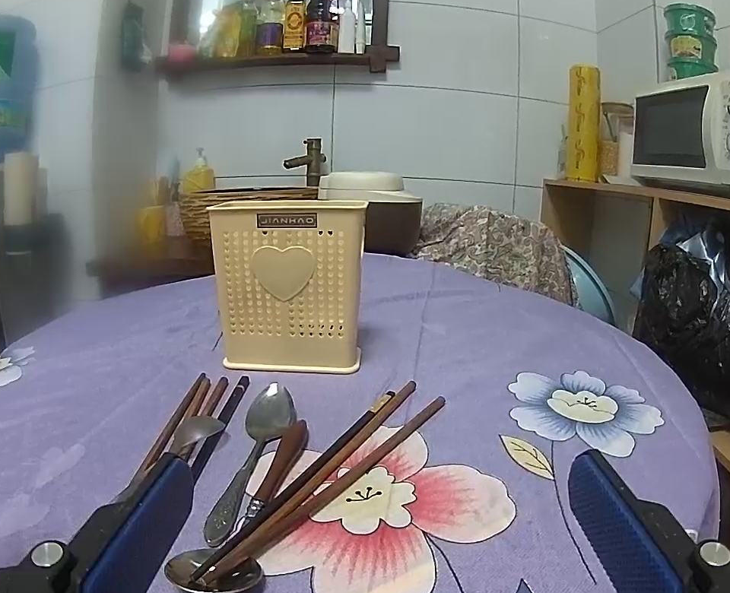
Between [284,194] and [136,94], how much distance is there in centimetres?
64.0

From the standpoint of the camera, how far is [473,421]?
34.8 cm

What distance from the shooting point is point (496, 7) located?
1287 millimetres

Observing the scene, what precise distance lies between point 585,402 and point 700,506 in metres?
0.155

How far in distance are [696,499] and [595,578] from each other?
114 mm

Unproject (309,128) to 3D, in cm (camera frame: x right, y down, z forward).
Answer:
(-17.6, -52.6, 139.0)

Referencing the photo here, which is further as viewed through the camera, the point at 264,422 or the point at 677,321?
the point at 677,321

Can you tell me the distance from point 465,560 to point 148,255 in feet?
3.521

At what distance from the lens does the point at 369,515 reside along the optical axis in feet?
0.804

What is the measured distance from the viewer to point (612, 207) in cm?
131.0

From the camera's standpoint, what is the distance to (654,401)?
0.363 m

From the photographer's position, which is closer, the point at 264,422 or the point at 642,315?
the point at 264,422

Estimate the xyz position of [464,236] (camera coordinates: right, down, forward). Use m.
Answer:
(0.221, -0.134, 1.017)

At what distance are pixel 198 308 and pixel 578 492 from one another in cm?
58.4

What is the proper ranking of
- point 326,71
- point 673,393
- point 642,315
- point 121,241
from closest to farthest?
1. point 673,393
2. point 642,315
3. point 121,241
4. point 326,71

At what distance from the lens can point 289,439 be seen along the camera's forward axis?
0.303 metres

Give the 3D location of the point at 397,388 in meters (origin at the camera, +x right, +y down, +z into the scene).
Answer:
(0.028, 0.081, 0.403)

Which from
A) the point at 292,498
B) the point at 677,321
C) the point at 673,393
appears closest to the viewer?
the point at 292,498

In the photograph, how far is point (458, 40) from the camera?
132.1 centimetres

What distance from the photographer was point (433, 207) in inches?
50.02

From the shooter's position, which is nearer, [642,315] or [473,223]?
[642,315]

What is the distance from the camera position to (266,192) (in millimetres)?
1039

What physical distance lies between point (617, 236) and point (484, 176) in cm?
46.4
